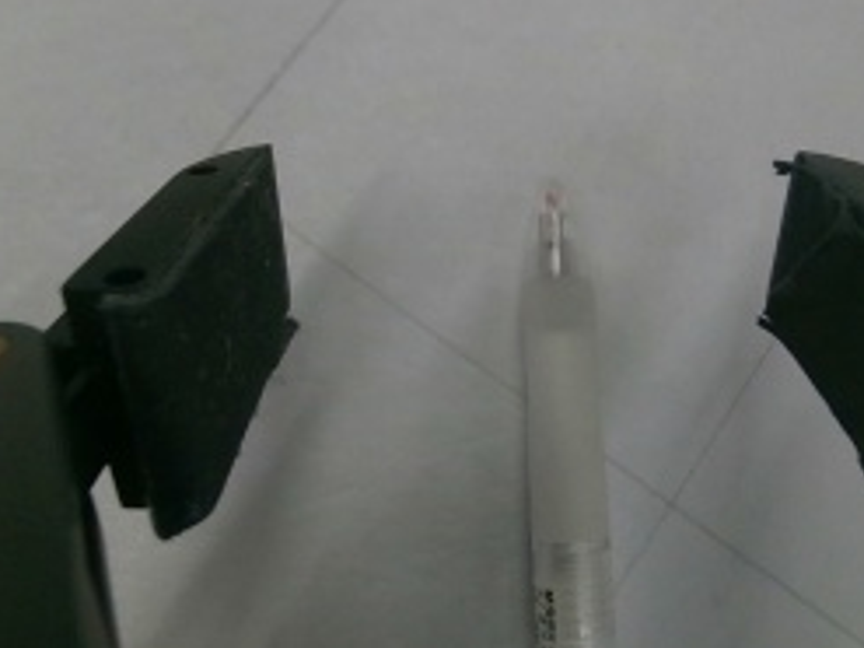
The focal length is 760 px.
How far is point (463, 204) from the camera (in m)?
0.125
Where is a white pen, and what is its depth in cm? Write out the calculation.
Position in the image: (568, 558)
Edge pixels: (530, 443), (600, 440)
Size in the image = √((600 - 530)² + (443 - 440)²) = 70 px
Actual size ≈ 1.1 cm
Distance = focal length · actual size / size in the image = 760 · 1.1 / 70 = 11.9 cm
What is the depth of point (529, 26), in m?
0.129
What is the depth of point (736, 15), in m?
0.131
